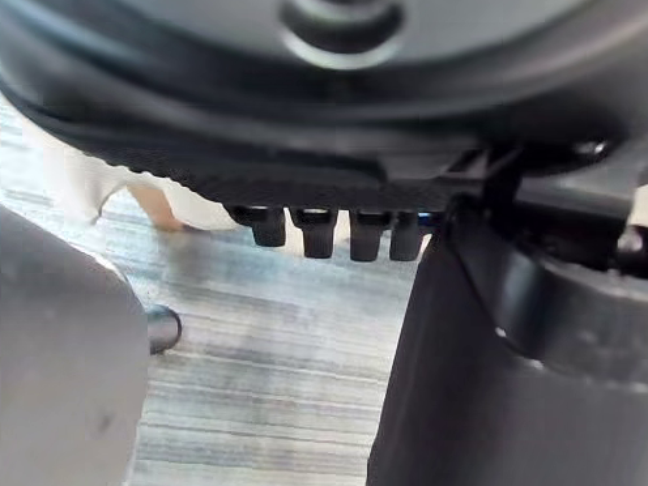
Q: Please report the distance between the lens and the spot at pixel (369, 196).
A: It's 7.8 centimetres away.
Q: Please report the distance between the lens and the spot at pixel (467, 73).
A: It's 5.0 centimetres away.
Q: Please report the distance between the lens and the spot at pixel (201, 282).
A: It's 60.1 centimetres away.
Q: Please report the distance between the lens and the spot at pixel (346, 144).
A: It's 6.2 centimetres away.
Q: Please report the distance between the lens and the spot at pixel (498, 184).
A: It's 5.9 centimetres away.
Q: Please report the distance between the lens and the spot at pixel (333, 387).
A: It's 61.0 centimetres away.
